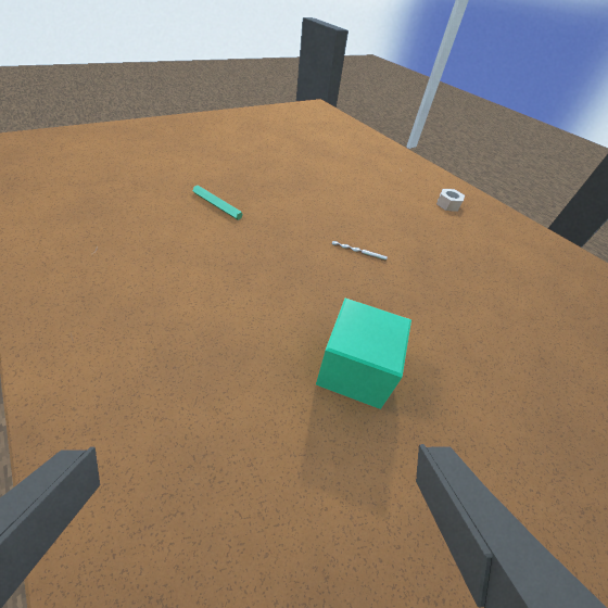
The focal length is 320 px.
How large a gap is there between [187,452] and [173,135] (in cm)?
41.5

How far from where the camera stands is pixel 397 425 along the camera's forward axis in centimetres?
19.7

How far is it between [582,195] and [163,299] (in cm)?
159.8

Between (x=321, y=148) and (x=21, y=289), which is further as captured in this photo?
(x=321, y=148)

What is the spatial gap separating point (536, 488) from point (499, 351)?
94 mm

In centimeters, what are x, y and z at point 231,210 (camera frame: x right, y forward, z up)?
(-7.1, 31.6, 9.2)

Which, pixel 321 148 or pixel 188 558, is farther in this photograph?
pixel 321 148

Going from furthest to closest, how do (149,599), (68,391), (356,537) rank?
(68,391)
(356,537)
(149,599)

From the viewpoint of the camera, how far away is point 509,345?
0.249 metres

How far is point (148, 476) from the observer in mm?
165

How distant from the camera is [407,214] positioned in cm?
36.0

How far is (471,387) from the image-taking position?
22.1cm

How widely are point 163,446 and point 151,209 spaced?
0.234 meters

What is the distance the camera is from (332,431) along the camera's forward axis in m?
0.190

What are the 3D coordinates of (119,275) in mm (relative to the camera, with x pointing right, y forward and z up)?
(-145, 254, 23)

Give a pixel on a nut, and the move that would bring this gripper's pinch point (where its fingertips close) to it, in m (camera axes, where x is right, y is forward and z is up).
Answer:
[450, 202], offset (0.178, 0.281, 0.158)

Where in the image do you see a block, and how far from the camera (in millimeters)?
(365, 353), 177 millimeters

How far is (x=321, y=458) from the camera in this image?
7.06 inches

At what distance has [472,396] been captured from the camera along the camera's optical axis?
216 millimetres
